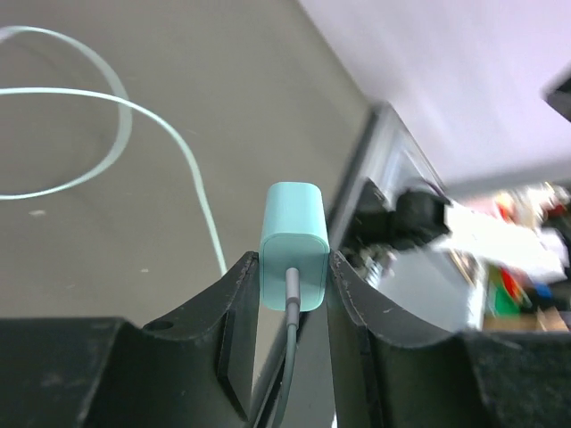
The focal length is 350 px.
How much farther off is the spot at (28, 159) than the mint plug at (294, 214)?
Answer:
6.3 inches
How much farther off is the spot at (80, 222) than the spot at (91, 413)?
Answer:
11.2 inches
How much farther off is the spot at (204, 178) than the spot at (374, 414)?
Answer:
13.7 inches
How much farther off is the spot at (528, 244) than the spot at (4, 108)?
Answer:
8.4 inches
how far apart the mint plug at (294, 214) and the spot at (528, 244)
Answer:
19.9 inches
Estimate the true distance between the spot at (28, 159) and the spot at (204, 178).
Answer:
6.8 inches
